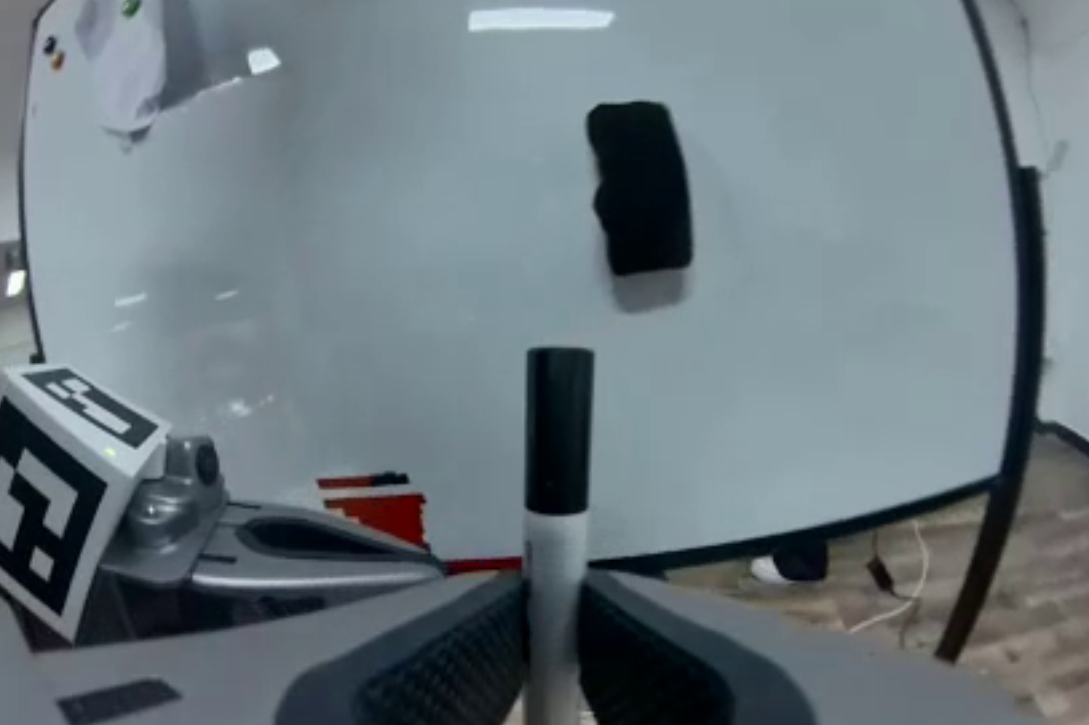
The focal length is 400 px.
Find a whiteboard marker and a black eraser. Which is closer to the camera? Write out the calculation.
Whiteboard marker: at (557, 613), depth ≈ 10.1 cm
Black eraser: at (635, 188), depth ≈ 24.3 cm
Depths: 10.1 < 24.3
Answer: whiteboard marker
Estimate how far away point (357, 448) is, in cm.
33.7
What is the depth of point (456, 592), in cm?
9.0
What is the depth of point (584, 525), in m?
0.106
